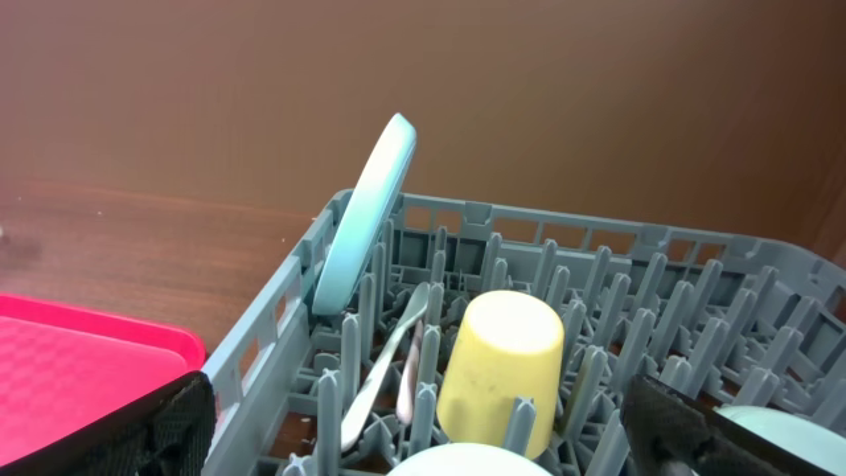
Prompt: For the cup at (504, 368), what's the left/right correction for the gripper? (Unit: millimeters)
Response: 45 mm right

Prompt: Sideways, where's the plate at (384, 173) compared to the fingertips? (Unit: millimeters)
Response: 24 mm left

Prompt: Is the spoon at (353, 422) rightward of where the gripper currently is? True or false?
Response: False

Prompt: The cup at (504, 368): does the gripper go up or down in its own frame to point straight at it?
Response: Down

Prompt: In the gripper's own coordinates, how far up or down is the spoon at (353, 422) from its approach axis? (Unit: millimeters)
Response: 146 mm down

